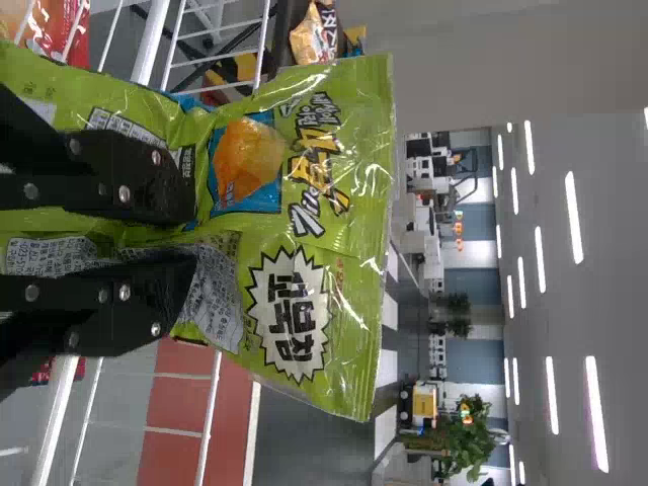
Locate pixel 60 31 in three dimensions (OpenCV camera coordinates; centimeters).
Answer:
(-16.6, -13.0, 24.5)

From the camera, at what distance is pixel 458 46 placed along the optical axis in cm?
164.7

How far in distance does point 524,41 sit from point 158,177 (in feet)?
6.042

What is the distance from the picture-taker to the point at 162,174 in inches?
5.18

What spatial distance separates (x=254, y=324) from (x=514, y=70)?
1945 mm

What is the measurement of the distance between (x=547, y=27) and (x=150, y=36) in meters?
1.687

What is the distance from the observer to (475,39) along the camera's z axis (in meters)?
1.609

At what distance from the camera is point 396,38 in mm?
1669

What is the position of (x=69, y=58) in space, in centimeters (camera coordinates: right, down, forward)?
(-16.5, -11.7, 25.2)

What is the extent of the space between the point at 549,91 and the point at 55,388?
2100 mm

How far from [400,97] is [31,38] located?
1924mm

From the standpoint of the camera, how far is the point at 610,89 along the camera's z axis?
5.746 feet

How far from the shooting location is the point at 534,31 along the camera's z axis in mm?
1537

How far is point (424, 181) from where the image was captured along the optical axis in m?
7.581

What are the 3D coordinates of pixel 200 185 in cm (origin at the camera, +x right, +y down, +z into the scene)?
(-4.6, -2.0, 14.3)

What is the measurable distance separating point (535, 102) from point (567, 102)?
14.0 centimetres

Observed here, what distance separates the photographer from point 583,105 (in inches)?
72.93

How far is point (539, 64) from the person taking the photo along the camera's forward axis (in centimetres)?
166.5
